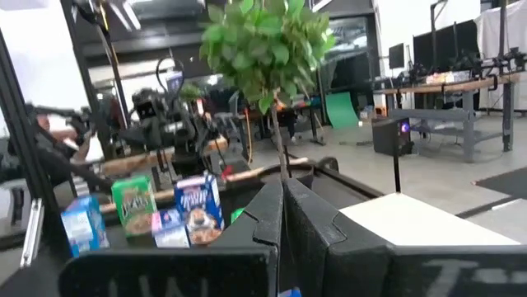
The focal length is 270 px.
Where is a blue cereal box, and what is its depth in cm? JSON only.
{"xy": [196, 193], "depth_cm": 50.3}
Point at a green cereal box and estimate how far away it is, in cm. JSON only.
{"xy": [132, 193], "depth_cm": 64.0}
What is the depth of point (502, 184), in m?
2.067
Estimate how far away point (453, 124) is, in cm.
326.0
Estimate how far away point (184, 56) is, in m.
4.038
